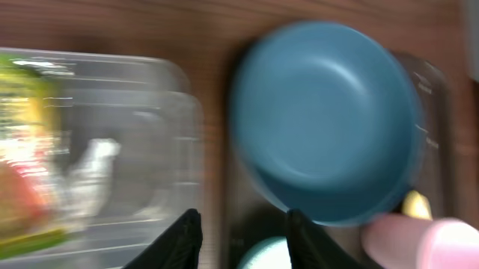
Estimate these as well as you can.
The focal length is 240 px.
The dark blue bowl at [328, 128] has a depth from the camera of 29.1cm.
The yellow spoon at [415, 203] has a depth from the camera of 29.2cm.
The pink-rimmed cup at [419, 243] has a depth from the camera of 20.9cm.
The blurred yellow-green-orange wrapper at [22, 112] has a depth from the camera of 15.4cm.
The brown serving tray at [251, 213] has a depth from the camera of 26.1cm.
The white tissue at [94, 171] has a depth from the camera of 20.3cm.
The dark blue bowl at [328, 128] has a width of 20.2cm.
